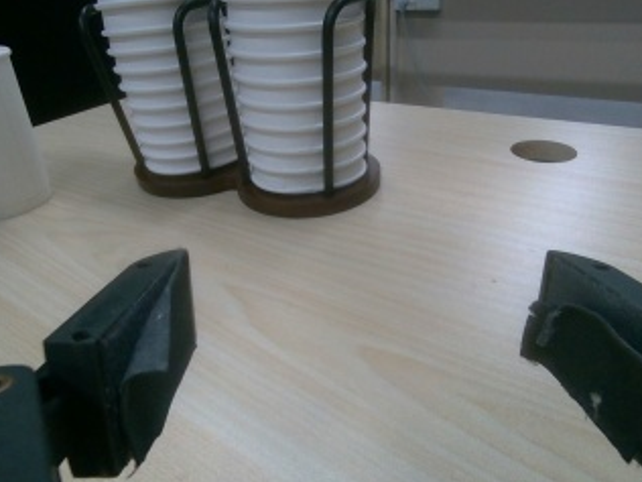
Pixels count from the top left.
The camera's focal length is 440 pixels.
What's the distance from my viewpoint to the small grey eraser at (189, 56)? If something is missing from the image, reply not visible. not visible
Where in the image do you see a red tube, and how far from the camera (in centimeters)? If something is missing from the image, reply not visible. not visible
whether the point at (506, 129) is farther from the viewer than the point at (131, 434)
Yes or no? Yes.
